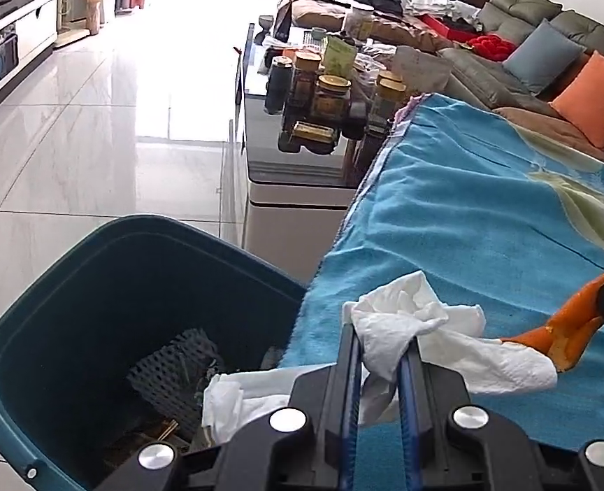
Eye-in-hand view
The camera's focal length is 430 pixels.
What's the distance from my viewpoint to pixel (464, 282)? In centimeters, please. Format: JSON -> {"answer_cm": 23.8}
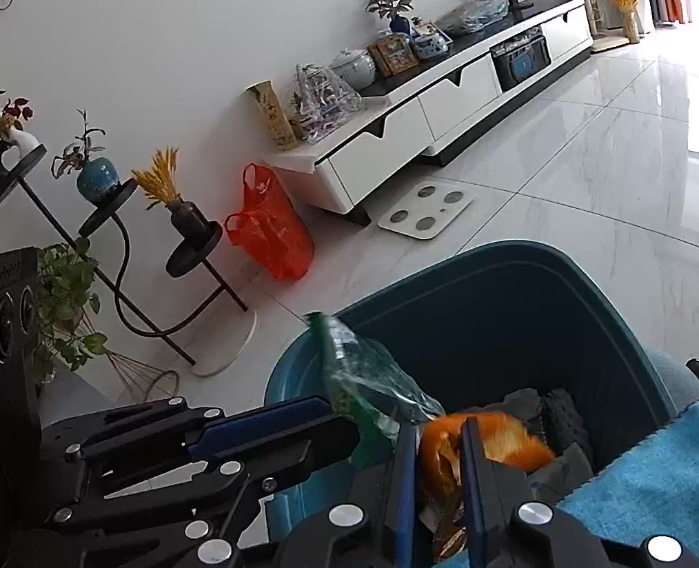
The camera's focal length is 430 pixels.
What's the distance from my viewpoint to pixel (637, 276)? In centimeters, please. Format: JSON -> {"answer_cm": 94.5}
